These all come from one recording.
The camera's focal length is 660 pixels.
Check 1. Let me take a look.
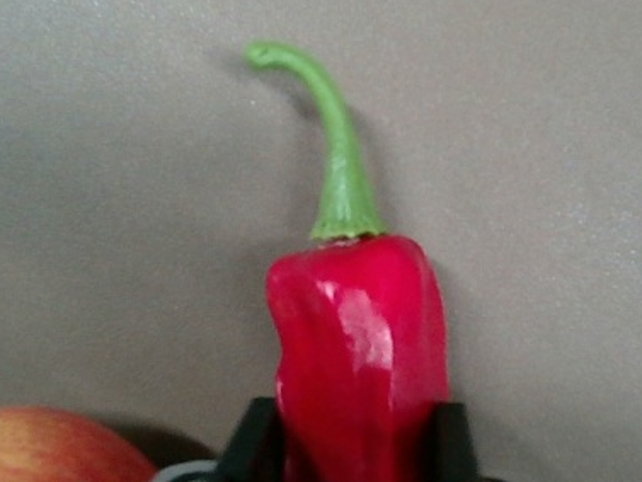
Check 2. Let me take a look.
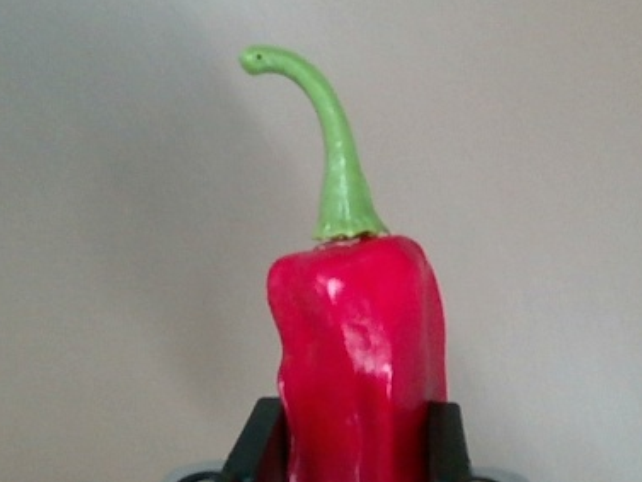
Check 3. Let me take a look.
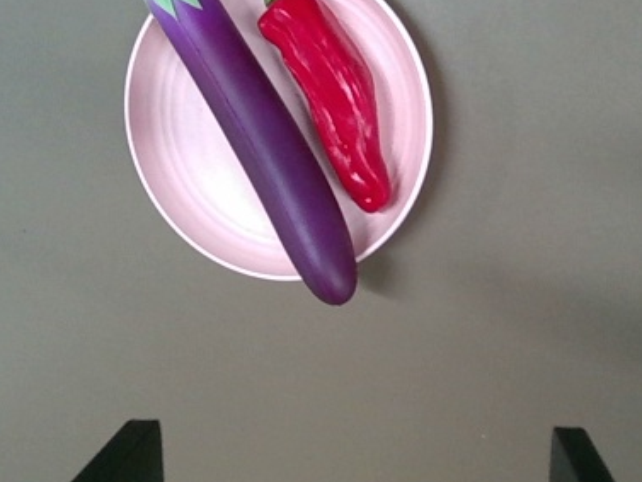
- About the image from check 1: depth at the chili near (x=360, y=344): 138 mm
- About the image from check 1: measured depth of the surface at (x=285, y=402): 148 mm
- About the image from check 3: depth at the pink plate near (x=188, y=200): 447 mm
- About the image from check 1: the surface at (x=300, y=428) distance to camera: 146 mm
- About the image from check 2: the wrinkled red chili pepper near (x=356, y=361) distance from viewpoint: 134 mm
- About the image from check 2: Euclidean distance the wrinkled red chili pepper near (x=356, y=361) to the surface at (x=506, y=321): 223 mm
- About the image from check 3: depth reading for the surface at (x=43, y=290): 529 mm
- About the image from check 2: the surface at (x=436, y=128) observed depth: 338 mm
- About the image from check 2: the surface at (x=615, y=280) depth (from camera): 332 mm
